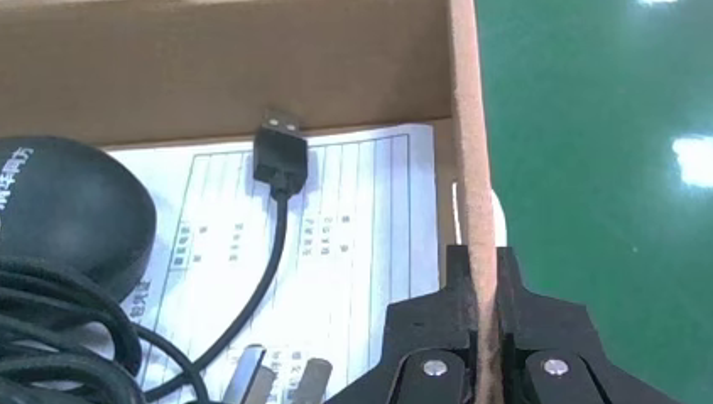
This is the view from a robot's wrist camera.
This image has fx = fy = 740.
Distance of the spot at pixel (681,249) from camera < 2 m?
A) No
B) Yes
B

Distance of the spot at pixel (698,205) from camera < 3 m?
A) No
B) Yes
B

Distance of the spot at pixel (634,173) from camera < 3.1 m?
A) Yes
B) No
A

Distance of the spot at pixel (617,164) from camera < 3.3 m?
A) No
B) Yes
B

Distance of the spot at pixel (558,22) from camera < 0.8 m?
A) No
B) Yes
A

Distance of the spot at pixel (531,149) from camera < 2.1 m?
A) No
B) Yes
B

